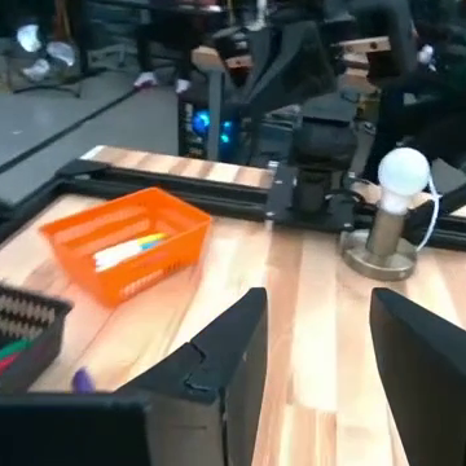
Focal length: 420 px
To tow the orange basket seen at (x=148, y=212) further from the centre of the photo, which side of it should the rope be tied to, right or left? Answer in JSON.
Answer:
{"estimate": "left"}
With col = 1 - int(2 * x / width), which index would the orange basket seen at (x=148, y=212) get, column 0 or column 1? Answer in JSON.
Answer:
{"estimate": "column 1"}
